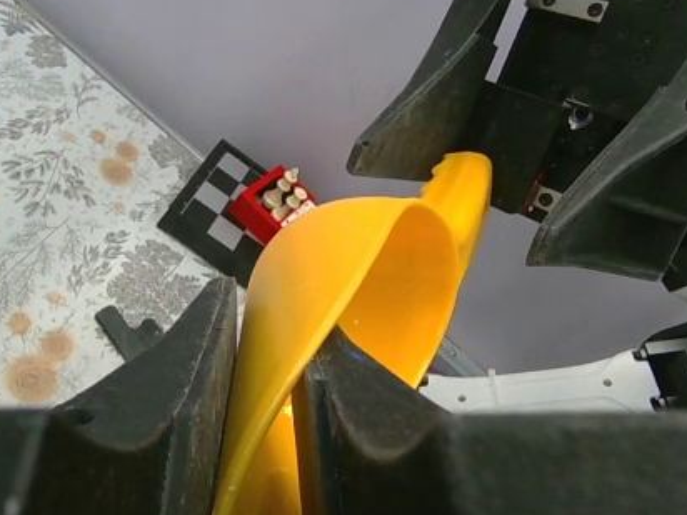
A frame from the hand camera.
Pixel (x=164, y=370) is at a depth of 9 cm.
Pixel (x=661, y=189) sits 24 cm from the camera.
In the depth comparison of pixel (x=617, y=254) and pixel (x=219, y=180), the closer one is pixel (x=617, y=254).
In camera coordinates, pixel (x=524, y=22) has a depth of 29 cm.
